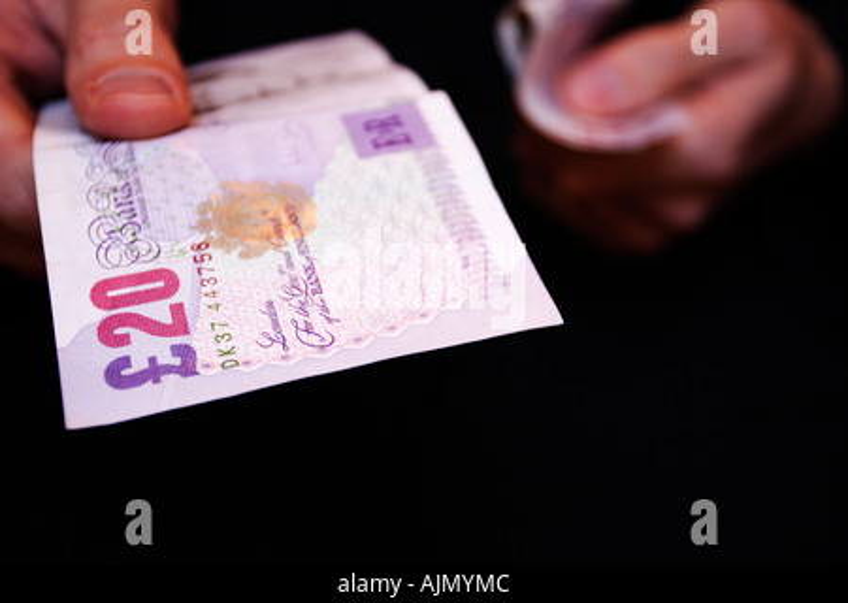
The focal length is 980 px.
Prompt: What's the camera depth reading for the folded banknote at pixel (274, 236)?
Response: 6.8 in

Prompt: How long is the folded banknote at pixel (274, 236) physically?
Response: 3.1 in

